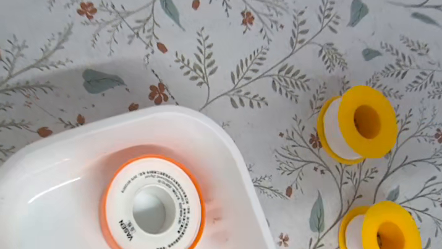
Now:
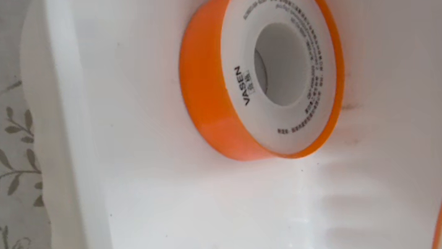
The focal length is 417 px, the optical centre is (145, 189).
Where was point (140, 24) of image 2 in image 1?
[70, 205]
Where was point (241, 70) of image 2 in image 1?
[124, 222]
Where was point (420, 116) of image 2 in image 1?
[246, 225]
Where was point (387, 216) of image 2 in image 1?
out of view
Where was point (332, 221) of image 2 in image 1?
out of view
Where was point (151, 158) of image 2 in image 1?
out of view
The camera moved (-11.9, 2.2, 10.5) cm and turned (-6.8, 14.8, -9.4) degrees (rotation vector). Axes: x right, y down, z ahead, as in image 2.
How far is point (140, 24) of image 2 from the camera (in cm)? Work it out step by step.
Same point in image 1: (70, 205)
Lens distortion: small, but non-square pixels can throw off triangulation
Estimated depth ~ 15.7 cm
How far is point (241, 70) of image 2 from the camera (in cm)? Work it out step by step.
Same point in image 1: (124, 222)
Lens distortion: small, but non-square pixels can throw off triangulation
Estimated depth ~ 15.2 cm
